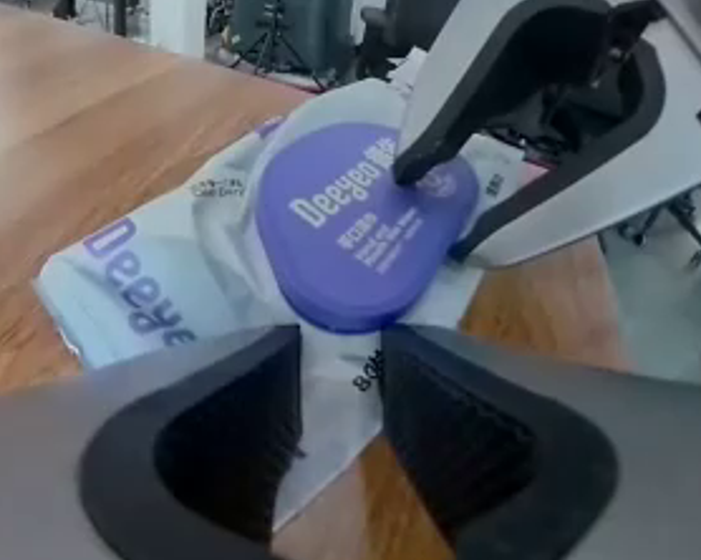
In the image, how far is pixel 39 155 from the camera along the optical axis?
0.150 metres

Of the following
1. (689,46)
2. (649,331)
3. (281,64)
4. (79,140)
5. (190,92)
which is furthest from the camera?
(281,64)

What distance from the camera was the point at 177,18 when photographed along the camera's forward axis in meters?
1.518

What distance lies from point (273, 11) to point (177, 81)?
159.3 centimetres

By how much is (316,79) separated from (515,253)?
6.678 feet

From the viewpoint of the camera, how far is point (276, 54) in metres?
1.705

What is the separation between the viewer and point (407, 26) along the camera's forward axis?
1248mm

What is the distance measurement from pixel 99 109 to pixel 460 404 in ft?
0.757

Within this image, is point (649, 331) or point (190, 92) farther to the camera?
point (649, 331)

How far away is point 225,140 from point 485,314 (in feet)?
0.507

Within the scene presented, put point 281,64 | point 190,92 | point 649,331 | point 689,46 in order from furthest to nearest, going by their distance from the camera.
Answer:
point 281,64, point 649,331, point 190,92, point 689,46

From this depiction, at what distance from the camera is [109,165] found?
15.9 cm

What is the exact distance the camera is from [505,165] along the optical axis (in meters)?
0.187

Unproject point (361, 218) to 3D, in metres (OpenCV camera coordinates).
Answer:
(0.004, -0.019, 0.118)

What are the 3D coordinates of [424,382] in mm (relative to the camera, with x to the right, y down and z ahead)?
(17, 25, 94)

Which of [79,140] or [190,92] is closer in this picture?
[79,140]

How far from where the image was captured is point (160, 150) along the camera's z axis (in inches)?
6.86

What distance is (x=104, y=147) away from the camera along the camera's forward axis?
0.541 feet

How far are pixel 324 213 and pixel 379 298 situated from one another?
3.1 centimetres

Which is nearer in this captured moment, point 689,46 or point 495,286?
point 689,46

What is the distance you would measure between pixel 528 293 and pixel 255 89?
0.210m

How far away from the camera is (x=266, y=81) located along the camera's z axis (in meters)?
0.244

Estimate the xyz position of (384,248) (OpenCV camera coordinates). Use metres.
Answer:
(0.010, -0.009, 0.116)
